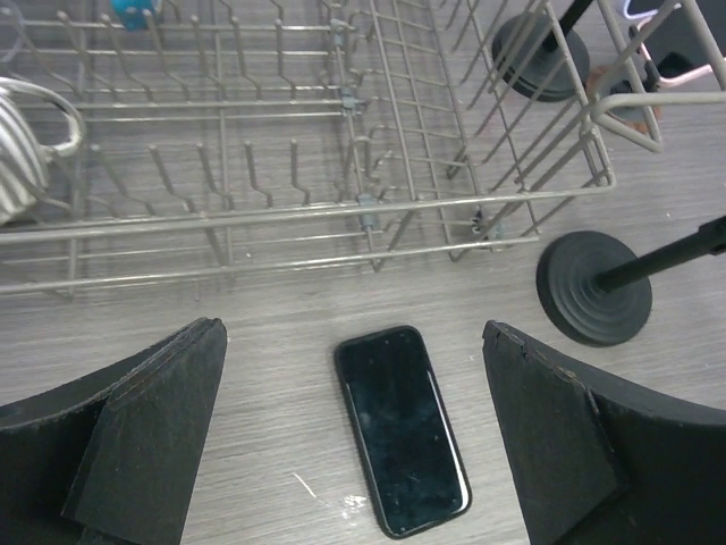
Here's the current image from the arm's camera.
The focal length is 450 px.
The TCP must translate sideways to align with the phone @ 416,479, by 4.3 cm to the right.
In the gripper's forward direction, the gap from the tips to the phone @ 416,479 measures 1.4 cm.
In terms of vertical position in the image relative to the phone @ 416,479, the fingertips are further up.
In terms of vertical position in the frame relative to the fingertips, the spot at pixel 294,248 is further up.
